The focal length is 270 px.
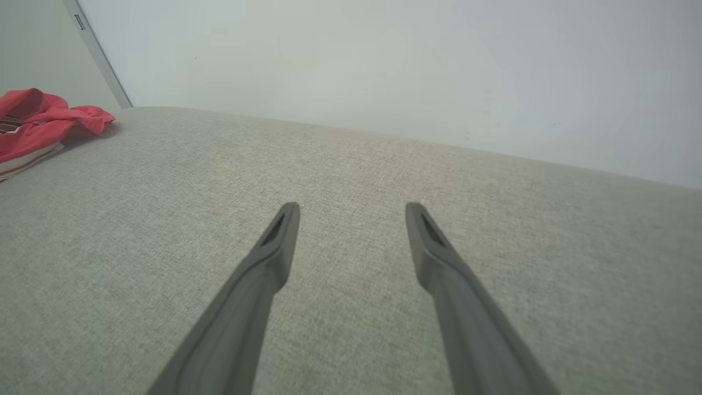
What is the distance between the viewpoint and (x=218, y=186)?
0.741 ft

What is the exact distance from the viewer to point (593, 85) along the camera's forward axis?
31.6 cm

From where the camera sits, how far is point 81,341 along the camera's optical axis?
0.419ft

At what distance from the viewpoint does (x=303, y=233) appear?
17.6cm

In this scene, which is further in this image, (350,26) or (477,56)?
(350,26)

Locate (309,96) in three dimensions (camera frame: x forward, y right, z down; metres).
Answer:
(0.514, -0.077, -0.188)

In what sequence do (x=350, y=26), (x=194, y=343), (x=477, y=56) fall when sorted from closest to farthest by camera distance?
(x=194, y=343) → (x=477, y=56) → (x=350, y=26)

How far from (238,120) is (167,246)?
250 mm

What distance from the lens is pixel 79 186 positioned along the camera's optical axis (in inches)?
9.60

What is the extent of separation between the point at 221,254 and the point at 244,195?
0.061 meters

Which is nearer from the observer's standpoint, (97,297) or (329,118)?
(97,297)

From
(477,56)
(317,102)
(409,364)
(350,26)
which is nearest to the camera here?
(409,364)

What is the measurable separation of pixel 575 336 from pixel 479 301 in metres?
0.093

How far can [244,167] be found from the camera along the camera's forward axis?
0.250 meters

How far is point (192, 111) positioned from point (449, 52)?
1.304 feet

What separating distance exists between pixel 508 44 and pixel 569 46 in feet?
0.221

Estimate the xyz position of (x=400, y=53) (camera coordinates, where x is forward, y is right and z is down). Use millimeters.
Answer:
(396, 76, -209)

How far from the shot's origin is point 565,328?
11.9 centimetres

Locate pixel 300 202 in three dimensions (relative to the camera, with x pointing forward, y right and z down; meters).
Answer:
(0.202, -0.036, 0.006)

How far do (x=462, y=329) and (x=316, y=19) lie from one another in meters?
0.484

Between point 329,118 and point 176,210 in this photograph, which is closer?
point 176,210

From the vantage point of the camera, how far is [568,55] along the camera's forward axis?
1.023ft

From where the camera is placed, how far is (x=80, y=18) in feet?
2.199
